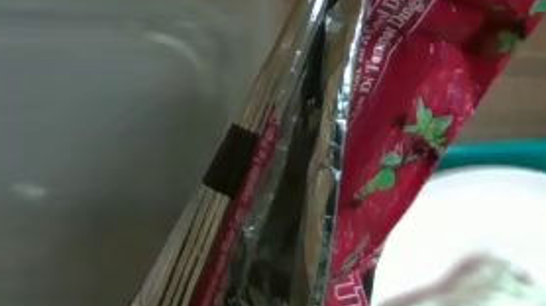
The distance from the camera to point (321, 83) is 10.3 cm.
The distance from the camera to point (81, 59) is 29.7 cm.
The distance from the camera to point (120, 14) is 30.1 cm.
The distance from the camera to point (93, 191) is 29.0 cm.
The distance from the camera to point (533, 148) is 29.1 cm.
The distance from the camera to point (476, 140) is 30.5 cm.
